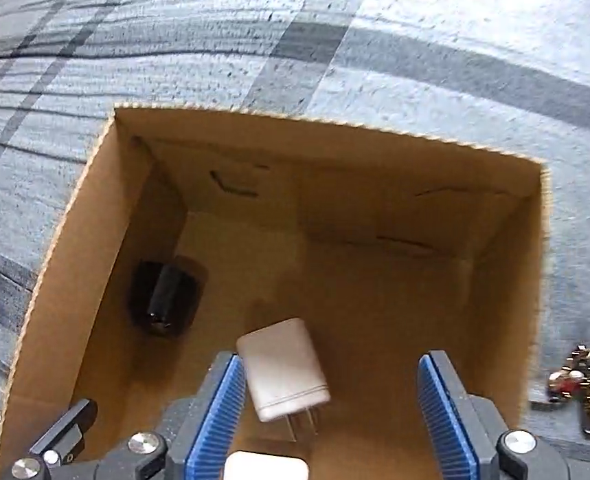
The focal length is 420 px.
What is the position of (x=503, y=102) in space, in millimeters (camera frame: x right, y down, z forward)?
(167, -113, 301)

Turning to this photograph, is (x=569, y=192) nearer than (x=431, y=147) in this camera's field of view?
No

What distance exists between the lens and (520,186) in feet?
0.533

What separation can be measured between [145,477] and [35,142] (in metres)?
0.413

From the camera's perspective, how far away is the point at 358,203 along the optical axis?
0.734 feet

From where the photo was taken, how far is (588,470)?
0.062m

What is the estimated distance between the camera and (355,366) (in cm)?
24.2

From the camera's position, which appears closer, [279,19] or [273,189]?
[273,189]

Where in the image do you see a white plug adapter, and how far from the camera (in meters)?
(281,370), 0.222 meters

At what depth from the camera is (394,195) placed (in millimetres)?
205

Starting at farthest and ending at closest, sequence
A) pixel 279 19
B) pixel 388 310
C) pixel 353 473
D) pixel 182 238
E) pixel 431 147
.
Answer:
pixel 279 19, pixel 182 238, pixel 388 310, pixel 353 473, pixel 431 147

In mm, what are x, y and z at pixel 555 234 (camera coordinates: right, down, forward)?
(179, -5, 253)

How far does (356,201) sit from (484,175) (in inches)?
2.95

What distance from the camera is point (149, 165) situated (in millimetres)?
233

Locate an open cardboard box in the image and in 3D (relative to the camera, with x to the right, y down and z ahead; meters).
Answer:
[67, 256], at (-0.113, 0.008, 0.188)

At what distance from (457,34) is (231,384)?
0.364m

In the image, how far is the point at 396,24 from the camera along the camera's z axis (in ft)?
1.146

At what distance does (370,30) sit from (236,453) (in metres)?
0.352

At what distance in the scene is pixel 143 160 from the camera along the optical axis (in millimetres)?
228
